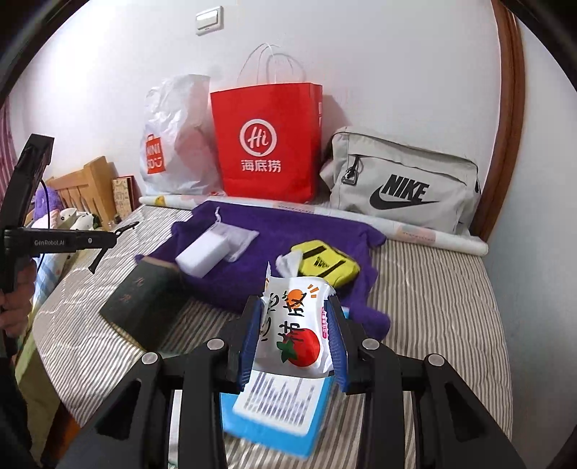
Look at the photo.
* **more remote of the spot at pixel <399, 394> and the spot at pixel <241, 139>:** spot at pixel <241, 139>
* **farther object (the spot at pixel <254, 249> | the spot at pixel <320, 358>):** spot at pixel <254, 249>
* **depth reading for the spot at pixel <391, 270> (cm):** 35
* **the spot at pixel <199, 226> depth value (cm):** 41
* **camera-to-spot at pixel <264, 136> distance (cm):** 42
